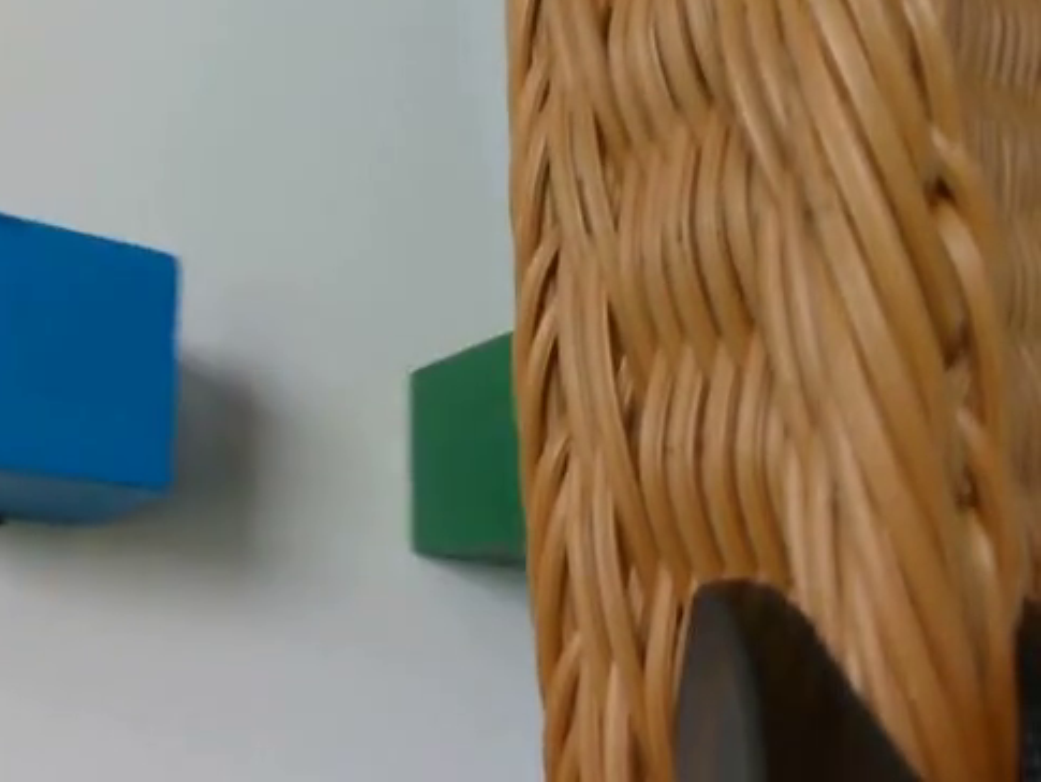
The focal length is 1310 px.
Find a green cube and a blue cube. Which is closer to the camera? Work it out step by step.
Green cube: at (466, 482), depth ~ 31.7 cm
Blue cube: at (22, 364), depth ~ 24.9 cm
Comparison: 24.9 < 31.7
Answer: blue cube
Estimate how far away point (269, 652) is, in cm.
31.6
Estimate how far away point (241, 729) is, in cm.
30.6
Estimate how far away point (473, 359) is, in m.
0.32
